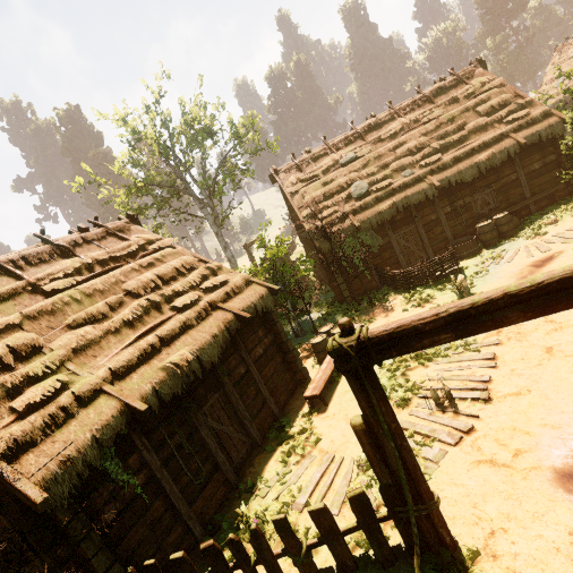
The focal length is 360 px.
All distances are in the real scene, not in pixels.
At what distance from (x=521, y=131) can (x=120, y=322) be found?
63.1 ft

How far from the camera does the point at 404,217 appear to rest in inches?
722

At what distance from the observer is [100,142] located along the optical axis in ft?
253

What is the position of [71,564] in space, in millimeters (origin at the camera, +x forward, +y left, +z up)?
(5486, 3527, -4570)

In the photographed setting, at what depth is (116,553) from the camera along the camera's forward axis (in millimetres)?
6062

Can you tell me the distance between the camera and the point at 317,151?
68.7ft

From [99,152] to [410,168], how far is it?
2730 inches

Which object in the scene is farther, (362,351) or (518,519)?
(518,519)

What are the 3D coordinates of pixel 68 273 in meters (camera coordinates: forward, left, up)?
(9.71, 6.07, 0.35)

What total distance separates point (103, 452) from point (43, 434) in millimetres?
1099

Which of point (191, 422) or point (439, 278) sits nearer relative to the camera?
point (191, 422)

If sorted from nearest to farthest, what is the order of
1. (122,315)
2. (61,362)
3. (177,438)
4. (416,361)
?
(61,362)
(177,438)
(122,315)
(416,361)

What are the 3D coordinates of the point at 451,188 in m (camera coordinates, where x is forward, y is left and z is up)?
(18.22, -7.82, 4.63)

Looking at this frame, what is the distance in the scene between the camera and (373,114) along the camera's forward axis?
21.1 metres

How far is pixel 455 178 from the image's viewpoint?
17750mm

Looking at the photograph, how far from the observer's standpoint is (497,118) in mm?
18671

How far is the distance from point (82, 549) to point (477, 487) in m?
6.55

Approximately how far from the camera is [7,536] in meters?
7.26

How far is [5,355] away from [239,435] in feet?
18.9

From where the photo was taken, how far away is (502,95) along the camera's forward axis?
19266mm

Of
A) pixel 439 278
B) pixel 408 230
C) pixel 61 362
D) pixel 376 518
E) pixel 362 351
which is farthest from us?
pixel 408 230

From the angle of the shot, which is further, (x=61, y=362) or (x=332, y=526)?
(x=61, y=362)

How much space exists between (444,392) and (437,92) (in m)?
18.4
